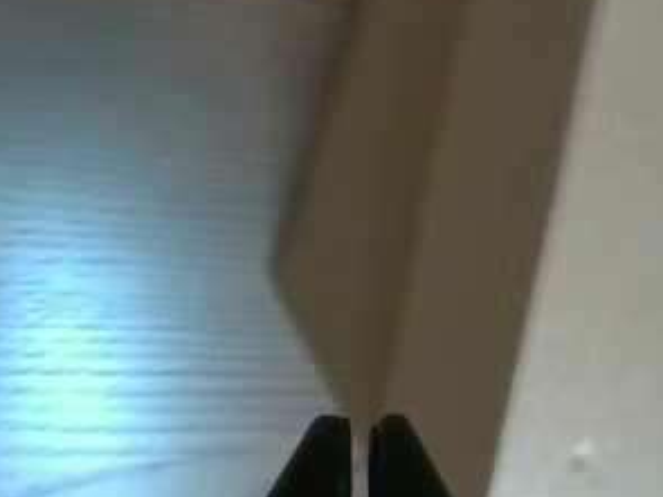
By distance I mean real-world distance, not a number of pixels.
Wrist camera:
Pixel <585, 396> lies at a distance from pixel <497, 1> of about 9 cm.
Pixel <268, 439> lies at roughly 29 cm from the camera.
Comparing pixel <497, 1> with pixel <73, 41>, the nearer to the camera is pixel <497, 1>.
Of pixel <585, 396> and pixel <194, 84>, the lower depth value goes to pixel <585, 396>.
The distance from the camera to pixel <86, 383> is 25 cm.
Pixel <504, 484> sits 15 cm from the camera.
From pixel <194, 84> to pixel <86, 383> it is 11 cm.
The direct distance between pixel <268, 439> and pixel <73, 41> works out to 17 cm.
